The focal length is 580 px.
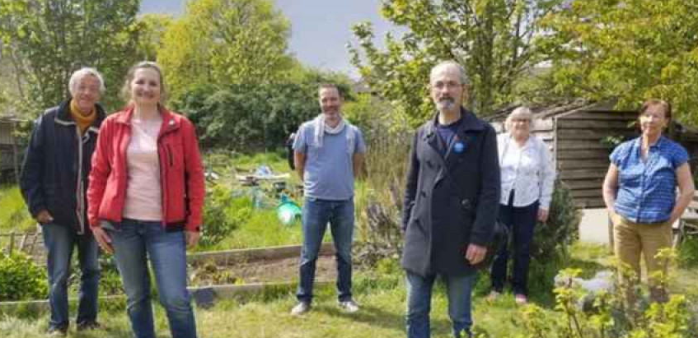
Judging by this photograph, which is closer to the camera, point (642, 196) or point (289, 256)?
point (642, 196)

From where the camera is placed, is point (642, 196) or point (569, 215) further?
point (569, 215)

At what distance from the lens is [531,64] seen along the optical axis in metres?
9.36

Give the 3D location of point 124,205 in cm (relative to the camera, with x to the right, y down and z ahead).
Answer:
(-115, 19, 302)

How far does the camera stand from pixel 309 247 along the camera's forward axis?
456 centimetres

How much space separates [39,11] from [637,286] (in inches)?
583

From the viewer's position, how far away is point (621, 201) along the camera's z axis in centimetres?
388

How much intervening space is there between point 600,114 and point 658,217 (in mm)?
7834

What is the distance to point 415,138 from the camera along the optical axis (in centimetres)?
317

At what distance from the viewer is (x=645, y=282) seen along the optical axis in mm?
5030

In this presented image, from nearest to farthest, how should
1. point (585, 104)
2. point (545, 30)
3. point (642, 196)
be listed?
point (642, 196) → point (545, 30) → point (585, 104)

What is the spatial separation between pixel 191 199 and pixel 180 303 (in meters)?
0.55

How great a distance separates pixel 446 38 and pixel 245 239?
4.43 metres

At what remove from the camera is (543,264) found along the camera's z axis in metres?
5.56

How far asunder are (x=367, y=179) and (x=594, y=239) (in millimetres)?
3395

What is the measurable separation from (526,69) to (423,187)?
7222mm

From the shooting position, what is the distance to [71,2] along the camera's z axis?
14.1 m

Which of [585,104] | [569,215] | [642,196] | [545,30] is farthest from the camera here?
[585,104]

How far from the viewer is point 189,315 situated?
10.2 ft

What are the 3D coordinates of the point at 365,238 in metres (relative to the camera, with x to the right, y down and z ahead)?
(0.18, 0.77, 6.40)

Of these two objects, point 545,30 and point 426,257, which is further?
point 545,30

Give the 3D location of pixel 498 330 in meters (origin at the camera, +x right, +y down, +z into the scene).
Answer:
(1.09, 1.18, 4.21)

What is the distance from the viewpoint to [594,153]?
10.8 metres
